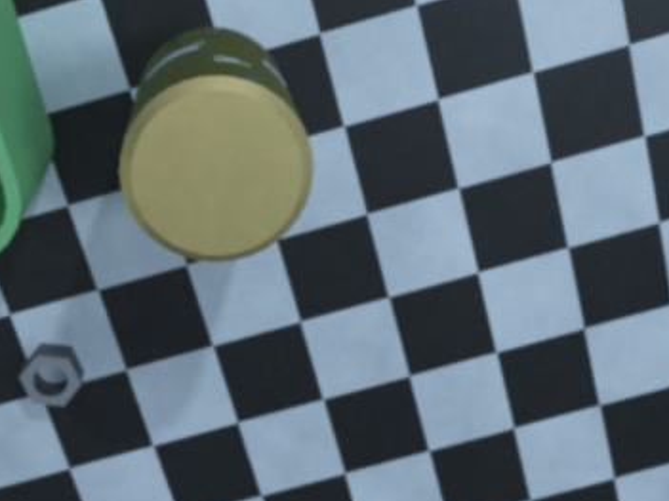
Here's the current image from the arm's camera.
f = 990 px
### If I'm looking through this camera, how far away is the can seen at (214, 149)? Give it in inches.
12.9

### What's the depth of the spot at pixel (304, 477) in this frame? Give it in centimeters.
52.0

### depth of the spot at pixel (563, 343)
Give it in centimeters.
51.1

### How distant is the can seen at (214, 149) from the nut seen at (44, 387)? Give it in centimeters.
20.6

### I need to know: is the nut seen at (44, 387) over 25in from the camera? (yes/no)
No.

